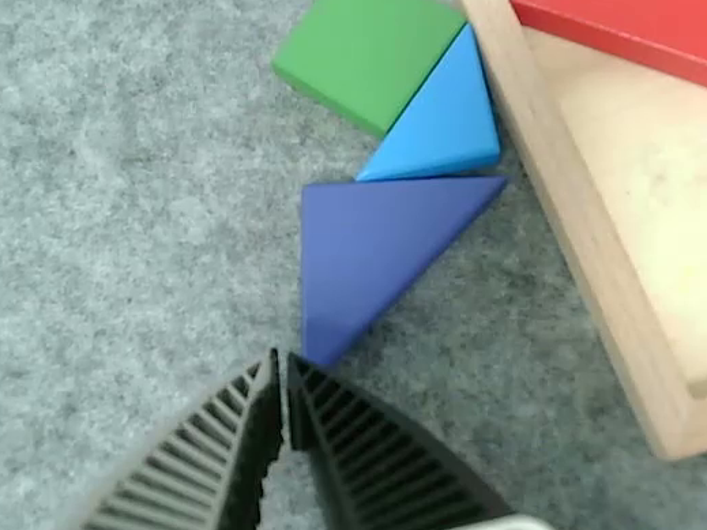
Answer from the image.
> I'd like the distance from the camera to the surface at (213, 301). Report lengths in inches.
5.9 inches
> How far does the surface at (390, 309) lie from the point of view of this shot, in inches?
5.7 inches
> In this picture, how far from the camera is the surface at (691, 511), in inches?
5.0 inches
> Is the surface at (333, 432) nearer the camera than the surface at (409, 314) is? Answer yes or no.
Yes
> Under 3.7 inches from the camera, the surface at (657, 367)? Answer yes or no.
No
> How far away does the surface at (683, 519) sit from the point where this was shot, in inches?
5.0 inches
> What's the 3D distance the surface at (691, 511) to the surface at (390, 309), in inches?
3.0 inches
